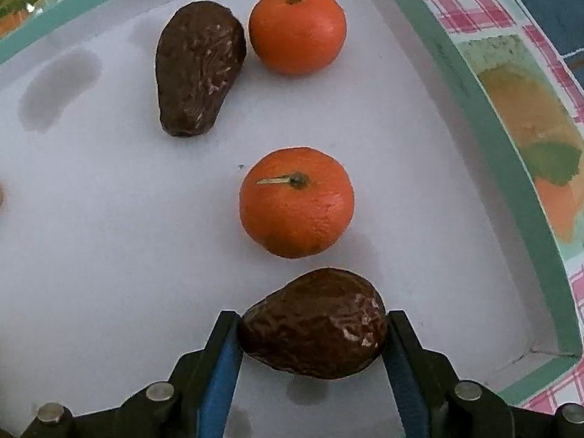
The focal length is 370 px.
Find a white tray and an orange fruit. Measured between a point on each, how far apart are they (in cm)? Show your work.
White tray: at (111, 258), depth ~ 13.6 cm
Orange fruit: at (298, 193), depth ~ 10.9 cm
Offset across the image ~ 8.0 cm
Depth offset = 13.6 - 10.9 = 2.7 cm
Straight-line distance = sqrt(offset across the image**2 + depth offset**2) = sqrt(8.0**2 + 2.7**2) = 8.4 cm
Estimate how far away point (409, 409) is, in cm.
8.3
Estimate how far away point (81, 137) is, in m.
0.150
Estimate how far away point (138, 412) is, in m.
0.069
